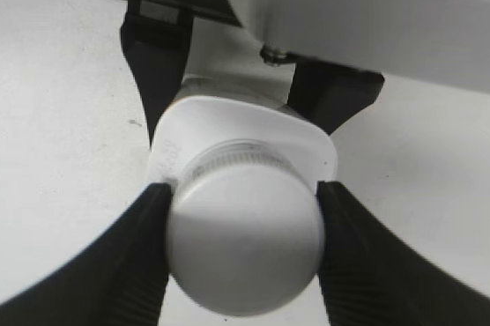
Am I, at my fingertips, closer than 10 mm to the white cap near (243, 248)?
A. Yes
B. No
B. No
